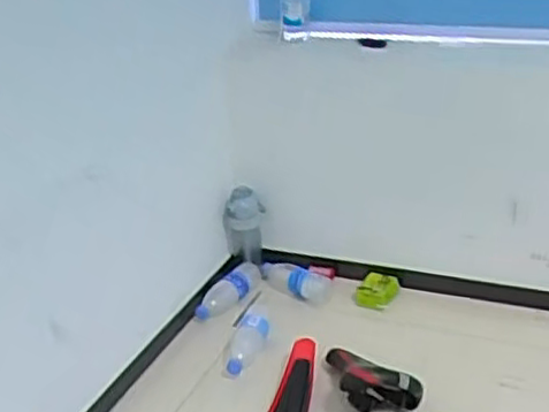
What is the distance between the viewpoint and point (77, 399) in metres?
1.598

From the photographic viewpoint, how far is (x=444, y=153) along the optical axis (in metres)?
1.741

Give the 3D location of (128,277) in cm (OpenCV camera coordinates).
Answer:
(-31.9, 15.7, 167.4)

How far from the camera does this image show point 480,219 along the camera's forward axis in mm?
1728

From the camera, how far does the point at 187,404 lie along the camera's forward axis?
1.500 m

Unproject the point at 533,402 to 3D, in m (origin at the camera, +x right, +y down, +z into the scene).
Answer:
(0.498, 0.377, 1.441)

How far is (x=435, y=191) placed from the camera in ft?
5.822

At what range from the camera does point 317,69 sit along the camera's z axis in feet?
5.349

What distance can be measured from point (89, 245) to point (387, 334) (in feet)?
2.132

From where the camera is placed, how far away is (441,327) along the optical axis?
1.660 meters

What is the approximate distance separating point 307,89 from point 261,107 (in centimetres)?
11.2

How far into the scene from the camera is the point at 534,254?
1.699 m

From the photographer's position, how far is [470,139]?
168.9 cm

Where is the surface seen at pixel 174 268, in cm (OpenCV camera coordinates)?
(-22.8, 14.4, 174.9)

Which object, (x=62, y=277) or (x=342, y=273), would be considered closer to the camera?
(x=62, y=277)

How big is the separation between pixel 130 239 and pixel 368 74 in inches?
24.56

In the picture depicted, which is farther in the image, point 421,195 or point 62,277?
point 421,195

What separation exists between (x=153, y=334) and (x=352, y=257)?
54.5cm

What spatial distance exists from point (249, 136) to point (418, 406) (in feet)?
2.323

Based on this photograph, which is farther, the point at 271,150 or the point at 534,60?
the point at 271,150

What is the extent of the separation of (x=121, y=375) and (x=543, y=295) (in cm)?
94.2
